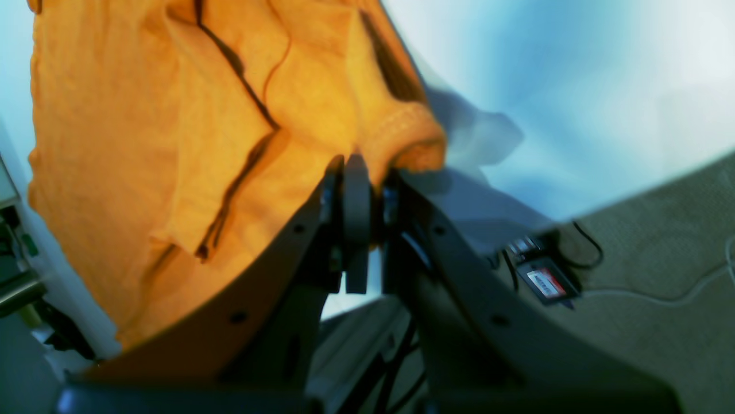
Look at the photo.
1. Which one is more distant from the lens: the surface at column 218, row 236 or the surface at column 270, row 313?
the surface at column 218, row 236
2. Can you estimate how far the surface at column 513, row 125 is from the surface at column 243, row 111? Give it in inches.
about 4.7 inches
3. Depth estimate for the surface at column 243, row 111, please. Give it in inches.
about 6.0 inches
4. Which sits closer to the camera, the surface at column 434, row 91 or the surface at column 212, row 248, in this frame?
the surface at column 434, row 91
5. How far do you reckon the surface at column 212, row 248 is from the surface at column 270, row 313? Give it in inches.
about 6.9 inches
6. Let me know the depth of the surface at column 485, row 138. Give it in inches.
about 4.3 inches
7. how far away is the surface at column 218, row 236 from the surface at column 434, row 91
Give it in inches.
about 6.3 inches
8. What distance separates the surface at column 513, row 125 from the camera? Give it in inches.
about 4.1 inches
